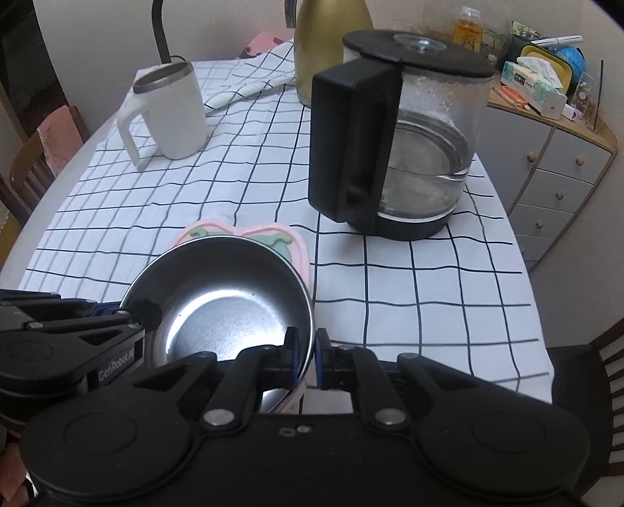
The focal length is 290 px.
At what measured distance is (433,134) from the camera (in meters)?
0.194

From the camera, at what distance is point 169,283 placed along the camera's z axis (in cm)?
16.9

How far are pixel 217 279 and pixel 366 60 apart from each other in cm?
17.4

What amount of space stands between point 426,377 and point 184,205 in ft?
1.094

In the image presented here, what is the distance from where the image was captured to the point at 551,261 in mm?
800

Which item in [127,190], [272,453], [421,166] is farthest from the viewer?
[127,190]

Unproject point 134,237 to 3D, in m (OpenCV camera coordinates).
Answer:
(-0.210, -0.034, 0.309)

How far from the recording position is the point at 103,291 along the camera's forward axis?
0.271m

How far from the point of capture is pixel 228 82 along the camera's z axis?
500 mm

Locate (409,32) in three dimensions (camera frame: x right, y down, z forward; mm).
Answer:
(94, -212, 190)

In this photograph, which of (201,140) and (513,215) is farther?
(513,215)

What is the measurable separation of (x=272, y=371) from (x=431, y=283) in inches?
8.21

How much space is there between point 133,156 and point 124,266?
0.627 feet

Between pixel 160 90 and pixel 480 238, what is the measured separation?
427 mm

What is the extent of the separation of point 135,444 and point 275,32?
915 mm

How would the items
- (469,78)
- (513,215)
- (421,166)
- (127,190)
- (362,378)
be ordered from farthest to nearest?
(513,215), (127,190), (421,166), (469,78), (362,378)

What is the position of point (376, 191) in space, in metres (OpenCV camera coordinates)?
(0.059, -0.062, 0.235)

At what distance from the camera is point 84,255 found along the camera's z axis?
301 mm

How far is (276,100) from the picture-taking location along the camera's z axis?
0.475 m

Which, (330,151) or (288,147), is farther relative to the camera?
(288,147)

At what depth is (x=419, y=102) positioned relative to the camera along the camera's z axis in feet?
0.559

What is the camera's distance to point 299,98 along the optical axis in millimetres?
460

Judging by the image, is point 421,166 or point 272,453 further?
point 421,166
